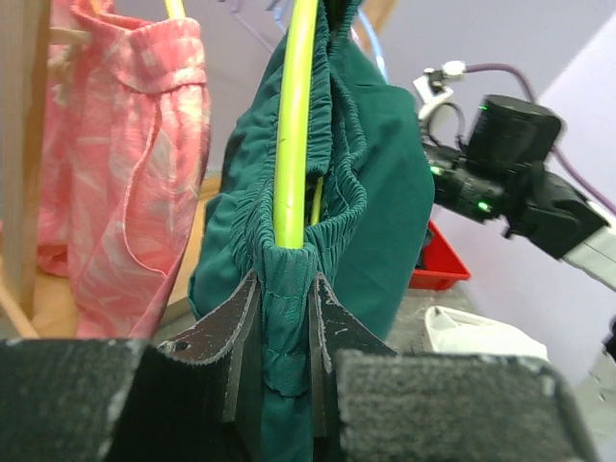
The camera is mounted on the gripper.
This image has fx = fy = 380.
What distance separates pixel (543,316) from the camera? 92.8 cm
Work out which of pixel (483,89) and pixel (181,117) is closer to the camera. Pixel (181,117)
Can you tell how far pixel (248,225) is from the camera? 14.9 cm
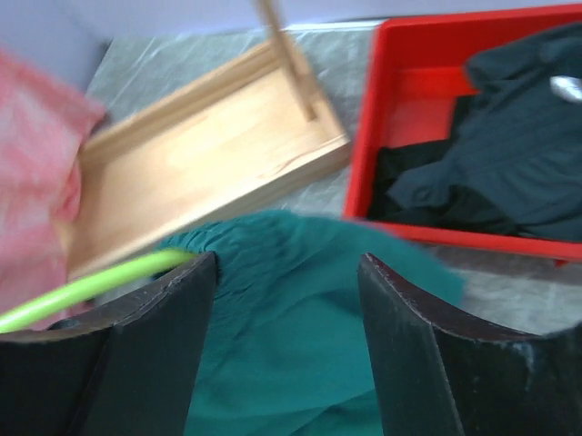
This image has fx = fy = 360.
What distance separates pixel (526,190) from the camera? 35.6 cm
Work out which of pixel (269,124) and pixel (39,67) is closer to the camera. Pixel (269,124)
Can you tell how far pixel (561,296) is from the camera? 36.7 cm
